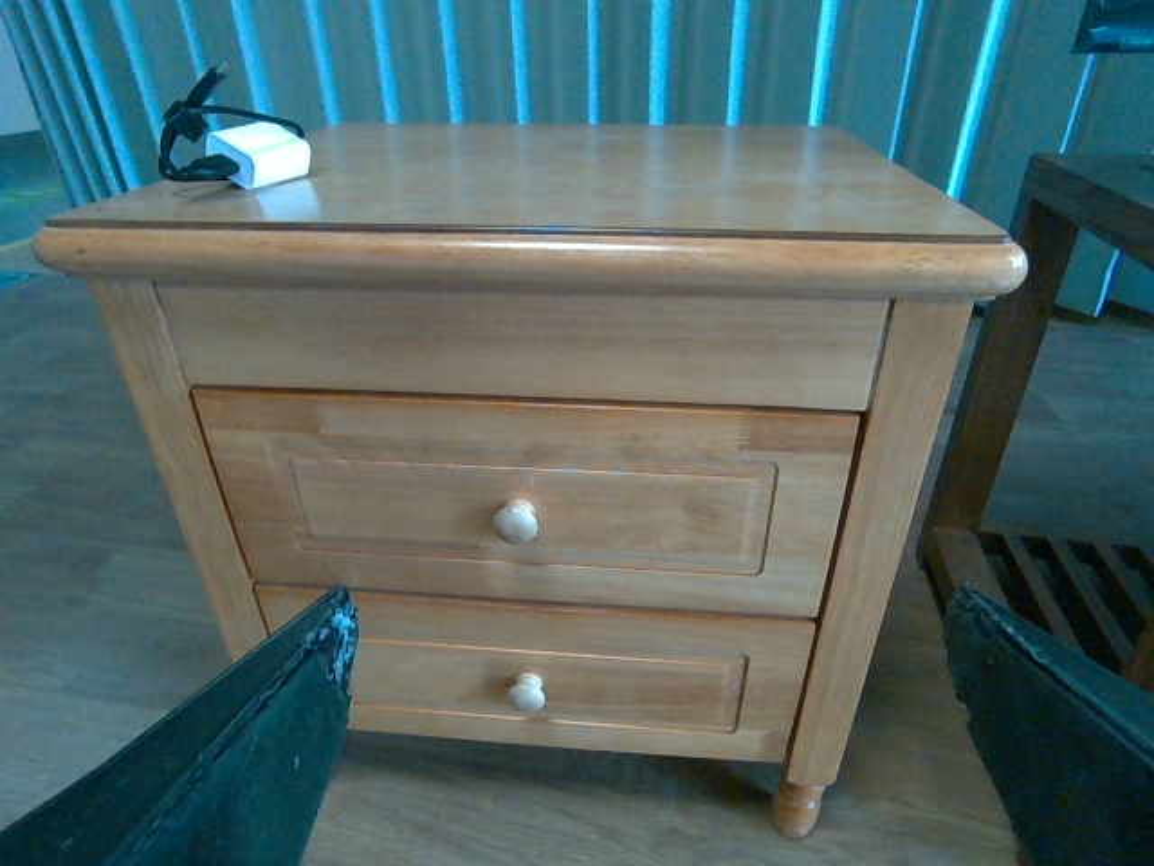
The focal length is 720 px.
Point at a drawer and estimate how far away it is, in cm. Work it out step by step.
Pixel: (704, 509)
Opposite edges: (224, 490), (836, 515)
Span in pixels = √((836 - 224)² + (515 - 490)²) = 613 px
True span ≈ 36.1 cm
Distance = focal length · true span / span in pixels = 720 · 36.1 / 613 = 42.4 cm
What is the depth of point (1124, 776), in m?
0.071
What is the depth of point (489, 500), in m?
0.418
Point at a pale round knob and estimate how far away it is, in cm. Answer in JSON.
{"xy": [514, 522], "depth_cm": 40.2}
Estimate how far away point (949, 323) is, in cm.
33.6
